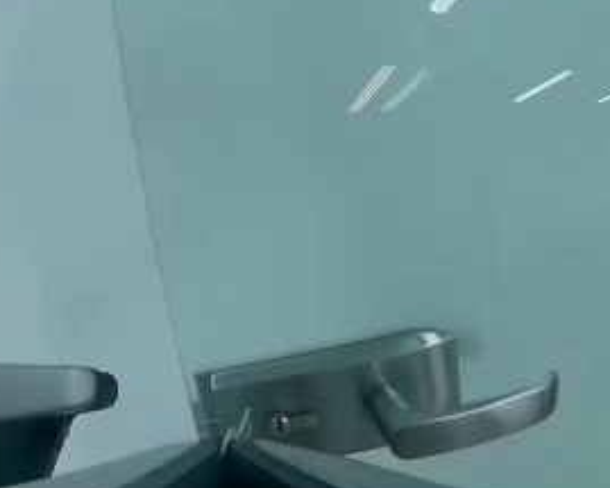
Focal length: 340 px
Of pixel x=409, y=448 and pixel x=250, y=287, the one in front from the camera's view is pixel x=409, y=448.
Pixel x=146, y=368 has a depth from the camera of 30.7 cm.
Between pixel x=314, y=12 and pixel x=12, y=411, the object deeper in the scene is pixel x=314, y=12.
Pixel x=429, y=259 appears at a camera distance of 23.9 cm.
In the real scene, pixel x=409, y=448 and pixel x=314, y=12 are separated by 29.1 cm, point to point.
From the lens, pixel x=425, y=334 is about 22.9 cm away.
